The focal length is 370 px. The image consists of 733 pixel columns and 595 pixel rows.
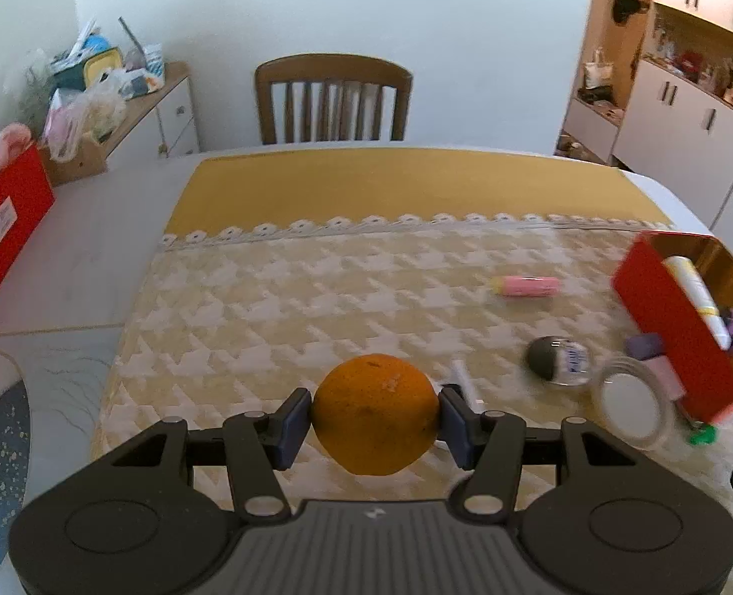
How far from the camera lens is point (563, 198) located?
0.43m

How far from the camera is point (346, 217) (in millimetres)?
366

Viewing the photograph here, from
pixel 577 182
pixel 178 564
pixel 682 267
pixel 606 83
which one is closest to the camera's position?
pixel 178 564

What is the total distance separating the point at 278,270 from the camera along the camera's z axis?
0.31 metres

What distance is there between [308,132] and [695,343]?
1.11 m

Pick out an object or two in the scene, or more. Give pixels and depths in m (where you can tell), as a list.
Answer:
- red bag (8,219)
- wooden chair (333,104): 1.025 m

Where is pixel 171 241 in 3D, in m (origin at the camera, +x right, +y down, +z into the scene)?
(-0.195, -0.057, 0.335)

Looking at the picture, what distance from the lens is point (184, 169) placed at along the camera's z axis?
17.40 inches

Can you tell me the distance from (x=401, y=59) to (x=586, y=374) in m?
1.08

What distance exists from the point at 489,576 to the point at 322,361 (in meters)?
0.22

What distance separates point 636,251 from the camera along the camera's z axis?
282 mm

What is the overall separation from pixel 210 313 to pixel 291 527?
0.25 meters

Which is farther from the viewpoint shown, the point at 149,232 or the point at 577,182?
the point at 577,182

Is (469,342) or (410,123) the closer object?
(469,342)

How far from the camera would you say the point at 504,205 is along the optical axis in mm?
401

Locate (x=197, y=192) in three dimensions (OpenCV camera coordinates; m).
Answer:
(-0.199, -0.124, 0.397)

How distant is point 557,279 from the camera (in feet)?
1.05

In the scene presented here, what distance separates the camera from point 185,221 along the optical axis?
0.36m
